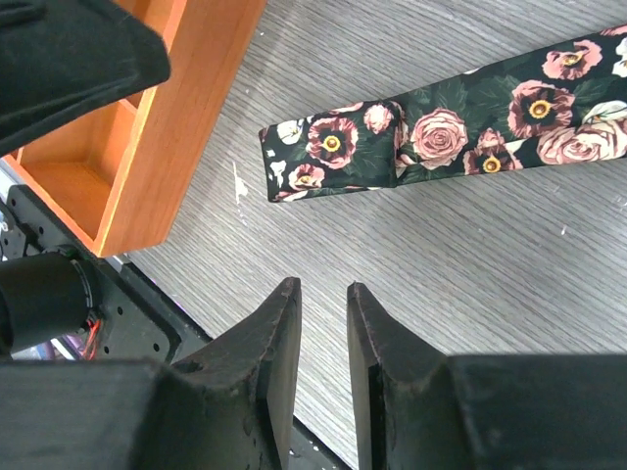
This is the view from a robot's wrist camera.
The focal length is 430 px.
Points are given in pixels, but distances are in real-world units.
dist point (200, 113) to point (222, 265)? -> 9.1 centimeters
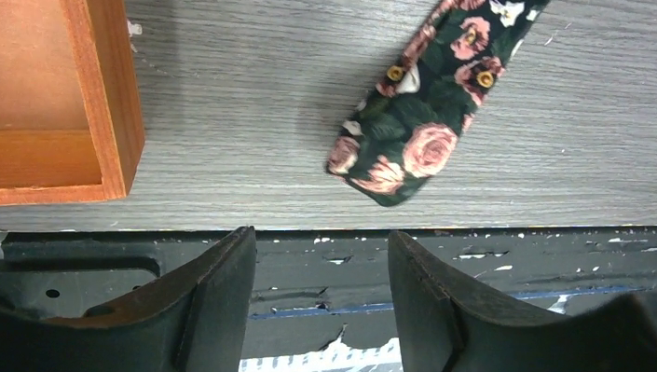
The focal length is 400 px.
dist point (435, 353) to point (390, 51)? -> 13.8 centimeters
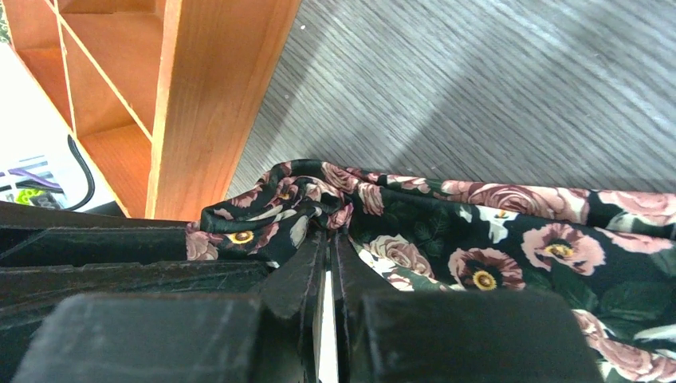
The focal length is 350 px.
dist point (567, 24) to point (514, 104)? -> 2.1 centimeters
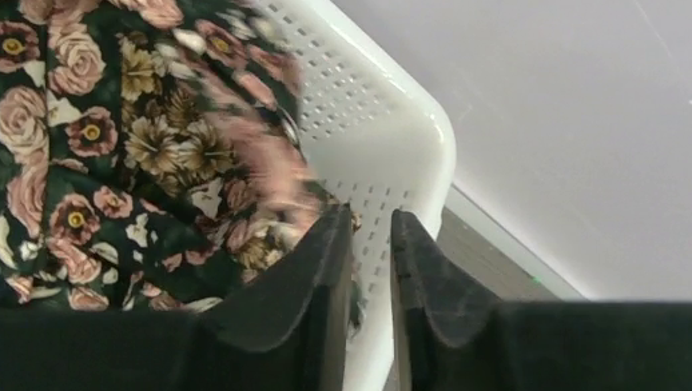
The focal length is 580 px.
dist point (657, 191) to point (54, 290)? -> 38.4 centimeters
